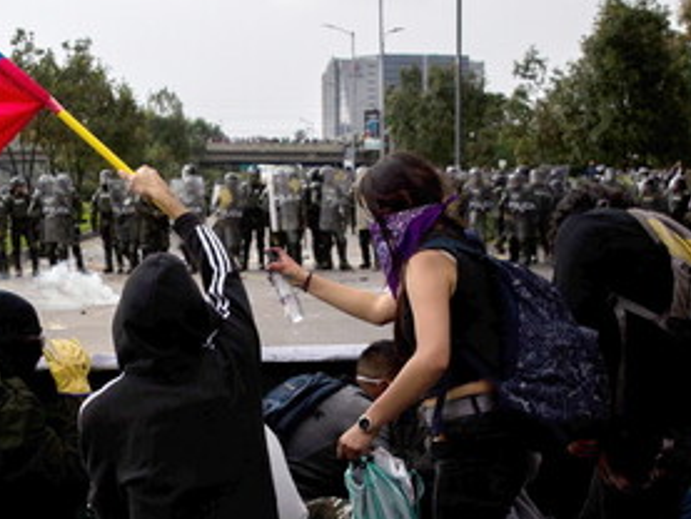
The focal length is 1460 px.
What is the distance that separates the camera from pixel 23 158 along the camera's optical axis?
176ft

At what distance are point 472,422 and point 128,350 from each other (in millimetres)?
847

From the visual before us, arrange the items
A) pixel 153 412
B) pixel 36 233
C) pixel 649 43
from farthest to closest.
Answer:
pixel 649 43 > pixel 36 233 > pixel 153 412

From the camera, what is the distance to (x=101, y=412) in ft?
10.9

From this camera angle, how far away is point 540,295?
3646mm

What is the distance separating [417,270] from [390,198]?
0.85ft

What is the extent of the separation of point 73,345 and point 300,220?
71.4ft

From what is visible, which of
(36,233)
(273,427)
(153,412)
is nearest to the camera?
(153,412)

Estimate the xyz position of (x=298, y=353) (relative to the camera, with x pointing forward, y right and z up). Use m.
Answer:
(4.73, -0.15, -0.30)

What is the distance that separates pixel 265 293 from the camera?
19486mm

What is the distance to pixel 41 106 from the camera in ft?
17.3

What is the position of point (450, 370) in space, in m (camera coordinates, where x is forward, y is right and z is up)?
(3.56, 0.25, -0.27)

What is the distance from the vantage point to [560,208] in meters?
4.38

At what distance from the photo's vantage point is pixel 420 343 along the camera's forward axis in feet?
11.3

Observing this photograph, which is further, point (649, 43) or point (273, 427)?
point (649, 43)

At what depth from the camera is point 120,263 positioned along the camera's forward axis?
2674 cm

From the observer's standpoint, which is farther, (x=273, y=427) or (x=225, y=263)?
(x=273, y=427)

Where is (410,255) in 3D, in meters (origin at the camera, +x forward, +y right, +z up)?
(3.62, 0.16, 0.01)

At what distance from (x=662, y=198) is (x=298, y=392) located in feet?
68.9

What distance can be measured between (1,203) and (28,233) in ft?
4.30

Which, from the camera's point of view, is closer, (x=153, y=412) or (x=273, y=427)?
(x=153, y=412)

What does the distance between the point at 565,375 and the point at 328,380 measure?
1142mm

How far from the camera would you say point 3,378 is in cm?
429
